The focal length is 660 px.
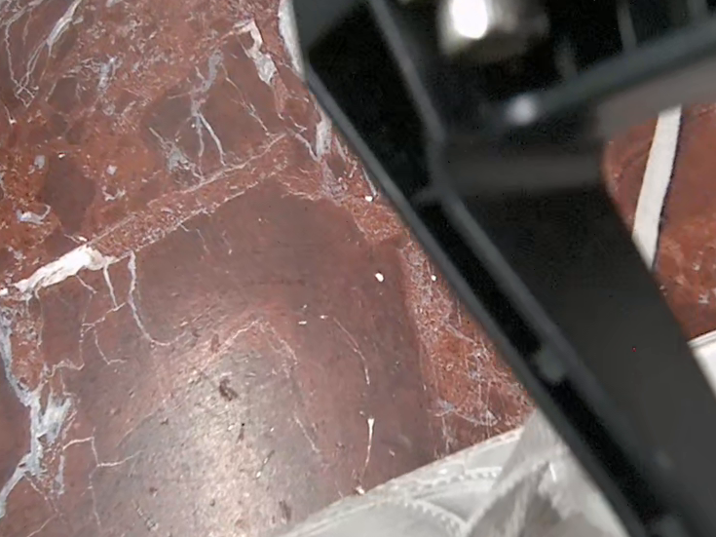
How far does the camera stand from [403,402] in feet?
0.733

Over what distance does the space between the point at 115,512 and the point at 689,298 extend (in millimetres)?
207

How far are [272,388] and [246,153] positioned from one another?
0.093 metres

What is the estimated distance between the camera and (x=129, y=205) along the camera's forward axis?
290 mm

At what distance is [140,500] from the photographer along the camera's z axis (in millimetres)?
243

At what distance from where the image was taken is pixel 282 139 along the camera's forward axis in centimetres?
27.6

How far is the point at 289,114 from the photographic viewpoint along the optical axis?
27.9 cm

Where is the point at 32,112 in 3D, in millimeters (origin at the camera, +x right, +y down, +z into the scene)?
(-145, -67, 326)

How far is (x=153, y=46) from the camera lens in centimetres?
31.7

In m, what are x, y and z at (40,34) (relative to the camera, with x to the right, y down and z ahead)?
(-0.150, -0.106, 0.343)

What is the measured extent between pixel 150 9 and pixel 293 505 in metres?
0.226

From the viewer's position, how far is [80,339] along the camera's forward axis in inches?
10.79

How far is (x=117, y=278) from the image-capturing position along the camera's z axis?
27.9 centimetres

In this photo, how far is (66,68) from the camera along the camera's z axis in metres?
0.329

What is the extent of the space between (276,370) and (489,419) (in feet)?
0.257

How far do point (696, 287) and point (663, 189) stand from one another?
0.035 metres

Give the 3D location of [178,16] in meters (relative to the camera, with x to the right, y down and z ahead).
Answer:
(-0.080, -0.110, 0.319)
